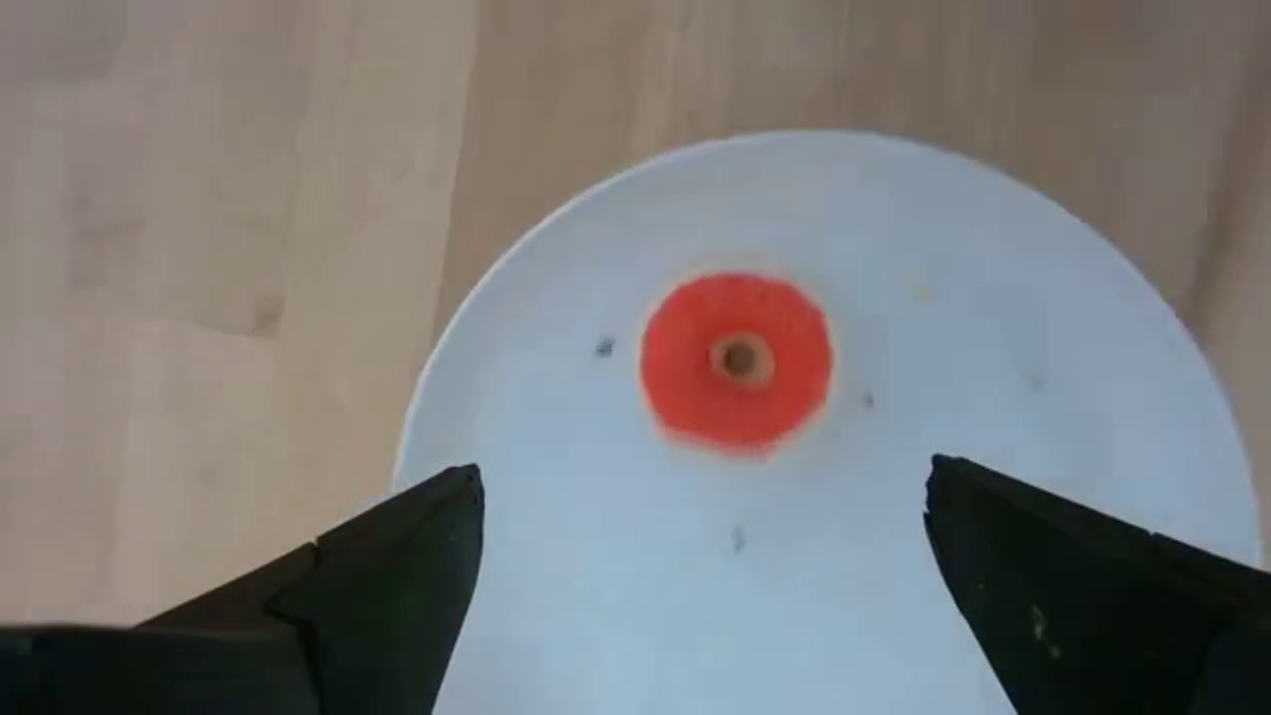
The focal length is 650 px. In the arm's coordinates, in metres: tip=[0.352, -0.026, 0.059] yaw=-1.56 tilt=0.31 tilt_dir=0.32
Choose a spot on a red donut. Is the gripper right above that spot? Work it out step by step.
Red donut: pixel (739, 358)
Going straight down, the gripper lands at: (702, 433)
Gap right in the picture ≈ 0.009 m
Gap up in the picture ≈ 0.018 m
Picture right, in the arm's axes = (cos(yaw), sin(yaw)) = (cos(-1.56), sin(-1.56)) = (0.011, -1.000)
Picture up, in the arm's axes = (-sin(yaw), cos(yaw)) = (1.000, 0.011)
Move = gap right * picture right + gap up * picture up = 0.009 * (0.011, -1.000) + 0.018 * (1.000, 0.011) = (0.018, -0.009) m
New position = tip + move = (0.352, -0.026) + (0.018, -0.009) = (0.370, -0.035) m
Distance to move = sqrt(0.018^2 + (-0.009)^2) = 0.02012 m
Lined up (within 0.02 m)? 0.02012 >= 0.02, so no
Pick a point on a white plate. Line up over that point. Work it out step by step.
White plate: pixel (594, 557)
Going straight down, the gripper lands at: (702, 433)
Gap right in the picture ≈ -0.030 m
Gap up in the picture ≈ -0.038 m
Picture right, in the arm's axes = (cos(yaw), sin(yaw)) = (cos(-1.56), sin(-1.56)) = (0.011, -1.000)
Picture up, in the arm's axes = (-sin(yaw), cos(yaw)) = (1.000, 0.011)
Move = gap right * picture right + gap up * picture up = -0.030 * (0.011, -1.000) + (-0.038) * (1.000, 0.011) = (-0.038, 0.030) m
New position = tip + move = (0.352, -0.026) + (-0.038, 0.030) = (0.314, 0.004) m
Distance to move = sqrt((-0.038)^2 + 0.030^2) = 0.048 m
Lined up before moving (within 0.02 m)? 0.048 >= 0.02, so no
